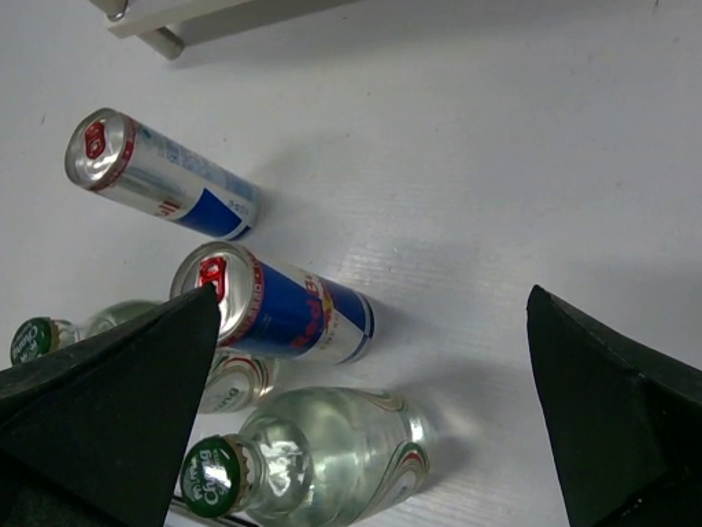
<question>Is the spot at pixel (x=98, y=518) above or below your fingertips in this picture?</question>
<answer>below</answer>
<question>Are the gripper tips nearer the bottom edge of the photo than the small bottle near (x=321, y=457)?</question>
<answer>no</answer>
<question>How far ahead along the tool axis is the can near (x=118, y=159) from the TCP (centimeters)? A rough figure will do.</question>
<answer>15</answer>
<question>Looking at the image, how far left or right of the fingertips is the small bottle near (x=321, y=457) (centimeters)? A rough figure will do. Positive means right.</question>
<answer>-2</answer>
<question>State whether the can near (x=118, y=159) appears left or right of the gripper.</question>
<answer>left</answer>
